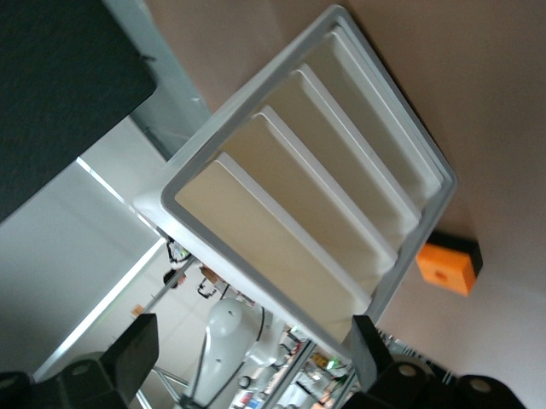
Input: Are my finger tips less than 30 centimeters off from the top drawer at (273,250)?
Output: yes
